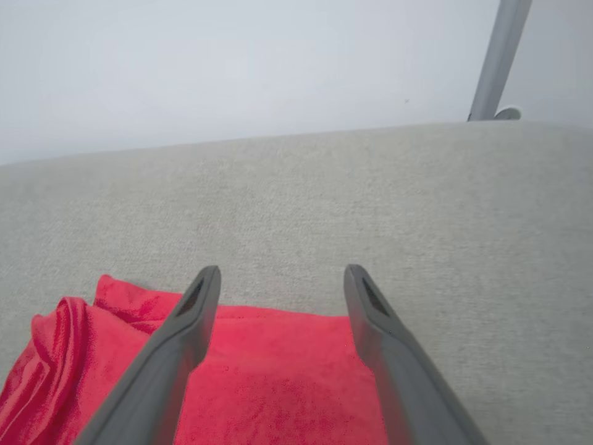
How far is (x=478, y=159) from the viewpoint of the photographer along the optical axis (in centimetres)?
32.3

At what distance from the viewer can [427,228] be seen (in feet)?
0.87

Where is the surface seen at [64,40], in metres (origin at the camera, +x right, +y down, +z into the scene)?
(-0.396, -0.312, 0.511)

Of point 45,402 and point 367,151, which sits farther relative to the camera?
point 367,151

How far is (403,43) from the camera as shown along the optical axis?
19.41 inches

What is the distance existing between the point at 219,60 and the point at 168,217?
337 millimetres

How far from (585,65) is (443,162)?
1.405 feet

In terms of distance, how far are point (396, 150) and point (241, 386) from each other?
294 millimetres

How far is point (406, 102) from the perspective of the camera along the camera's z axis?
0.55 metres

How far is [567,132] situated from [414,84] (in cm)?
24.7

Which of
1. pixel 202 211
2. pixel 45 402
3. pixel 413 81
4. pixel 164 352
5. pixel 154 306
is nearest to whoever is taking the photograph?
pixel 164 352

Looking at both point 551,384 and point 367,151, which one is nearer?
point 551,384

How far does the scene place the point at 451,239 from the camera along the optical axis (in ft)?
0.83

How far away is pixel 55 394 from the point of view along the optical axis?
16.0cm

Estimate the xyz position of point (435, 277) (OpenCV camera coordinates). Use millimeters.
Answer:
(103, 40, 230)

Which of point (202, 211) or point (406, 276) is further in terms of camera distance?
point (202, 211)

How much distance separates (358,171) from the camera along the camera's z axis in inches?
13.08

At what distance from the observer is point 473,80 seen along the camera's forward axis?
523 mm

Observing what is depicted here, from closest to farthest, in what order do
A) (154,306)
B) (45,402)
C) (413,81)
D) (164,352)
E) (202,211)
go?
(164,352)
(45,402)
(154,306)
(202,211)
(413,81)

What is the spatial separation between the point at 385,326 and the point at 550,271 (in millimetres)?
214

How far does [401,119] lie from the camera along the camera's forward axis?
22.58 inches

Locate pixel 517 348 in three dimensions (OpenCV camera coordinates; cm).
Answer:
(13.7, 7.8, 19.1)

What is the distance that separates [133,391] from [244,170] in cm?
31.8
